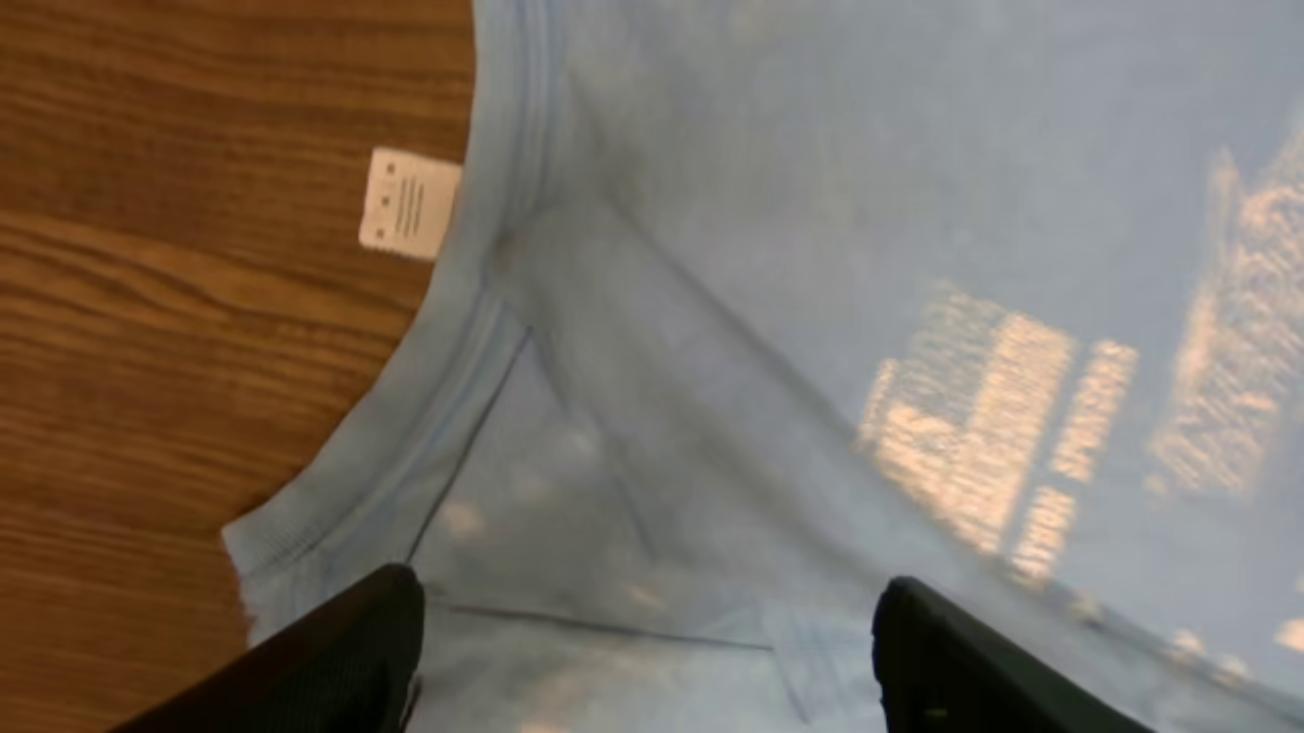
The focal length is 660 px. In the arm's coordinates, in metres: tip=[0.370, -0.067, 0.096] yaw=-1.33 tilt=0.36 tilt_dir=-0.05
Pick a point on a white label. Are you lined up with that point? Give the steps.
White label: at (414, 182)
Spot straight below the gripper: (612, 446)
Offset right in the image ≈ -0.054 m
Offset up in the image ≈ 0.073 m
Image right, in the arm's axes = (cos(yaw), sin(yaw)) = (cos(-1.33), sin(-1.33)) = (0.238, -0.971)
Image up, in the arm's axes = (-sin(yaw), cos(yaw)) = (0.971, 0.238)
Move = offset right × image right + offset up × image up = -0.054 × (0.238, -0.971) + 0.073 × (0.971, 0.238) = (0.058, 0.070) m
Target = tip + move = (0.370, -0.067) + (0.058, 0.070) = (0.428, 0.003) m
Length of the move = √(0.058² + 0.070²) = 0.091 m
Lined up (within 0.02 m)? 0.091 ≥ 0.02, so no
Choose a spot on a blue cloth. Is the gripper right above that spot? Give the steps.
Blue cloth: at (858, 328)
Spot straight below the gripper: (612, 446)
Offset right in the image ≈ 0.072 m
Offset up in the image ≈ 0.035 m
Image right, in the arm's axes = (cos(yaw), sin(yaw)) = (cos(-1.33), sin(-1.33)) = (0.238, -0.971)
Image up, in the arm's axes = (-sin(yaw), cos(yaw)) = (0.971, 0.238)
Move = offset right × image right + offset up × image up = 0.072 × (0.238, -0.971) + 0.035 × (0.971, 0.238) = (0.051, -0.062) m
Target = tip + move = (0.370, -0.067) + (0.051, -0.062) = (0.421, -0.129) m
Length of the move = √(0.051² + (-0.062)²) = 0.080 m
Lined up (within 0.02 m)? 0.080 ≥ 0.02, so no
